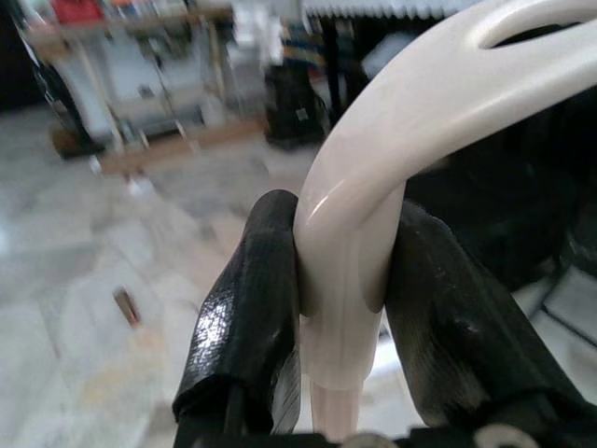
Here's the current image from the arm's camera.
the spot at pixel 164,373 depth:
37 inches
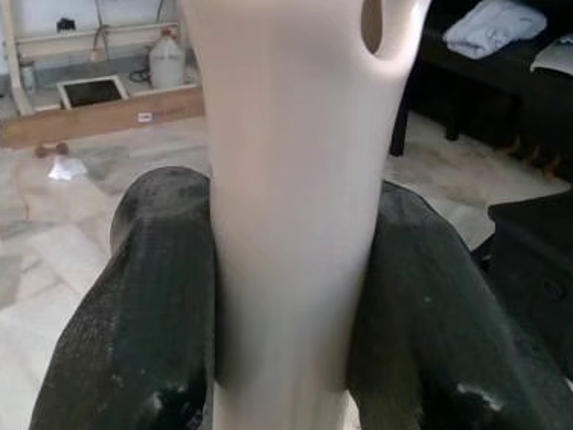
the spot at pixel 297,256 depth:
3 inches
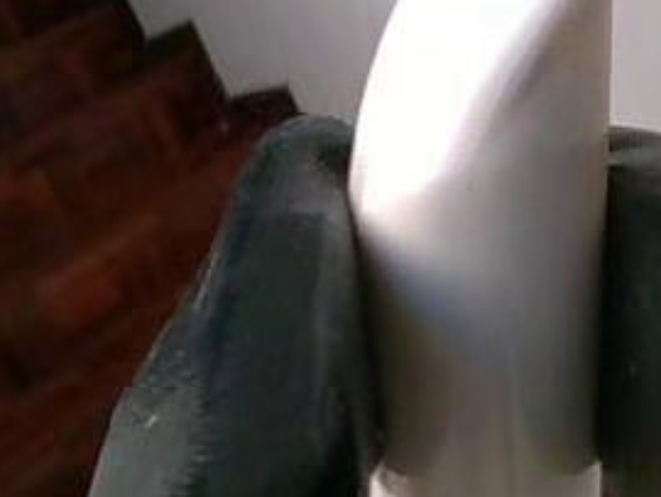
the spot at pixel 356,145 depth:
3 inches
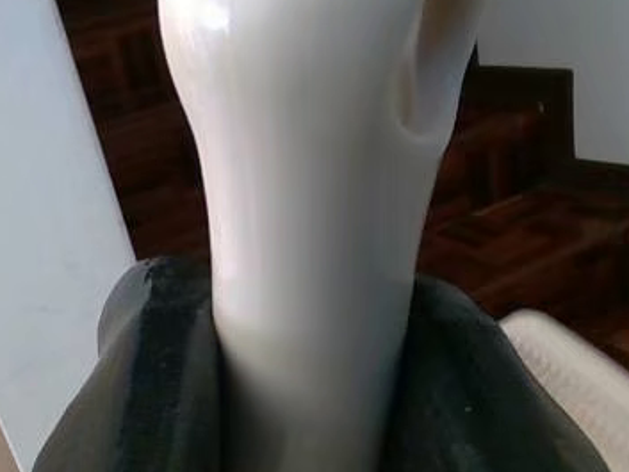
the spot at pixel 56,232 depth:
22 inches
